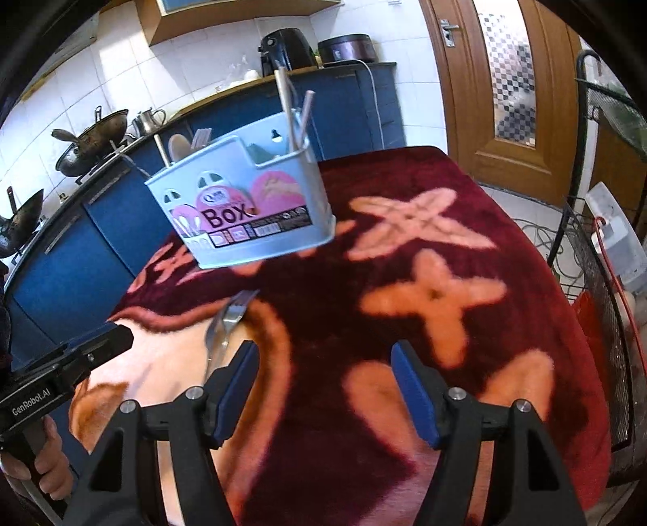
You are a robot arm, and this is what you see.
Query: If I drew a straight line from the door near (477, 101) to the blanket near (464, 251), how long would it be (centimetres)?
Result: It's about 136.0cm.
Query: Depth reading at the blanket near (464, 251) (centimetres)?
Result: 19.2cm.
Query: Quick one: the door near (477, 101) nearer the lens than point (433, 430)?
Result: No
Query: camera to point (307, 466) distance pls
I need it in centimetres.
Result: The camera is 11.2cm from point (307, 466).
